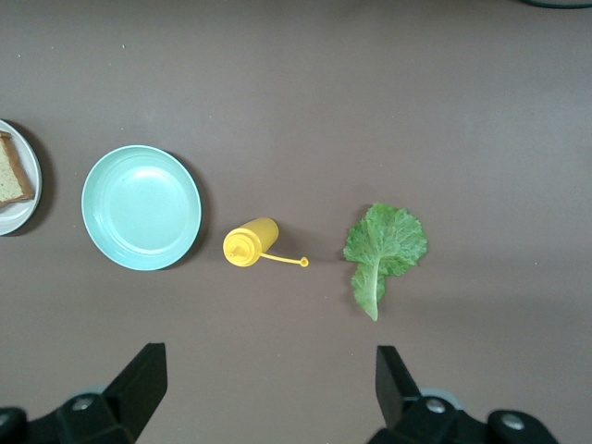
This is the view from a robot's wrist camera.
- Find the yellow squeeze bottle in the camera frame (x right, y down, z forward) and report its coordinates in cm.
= (-6.0, 2.5, 42.2)
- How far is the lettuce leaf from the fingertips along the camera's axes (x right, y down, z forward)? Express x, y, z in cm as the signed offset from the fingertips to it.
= (14.4, -3.1, 37.3)
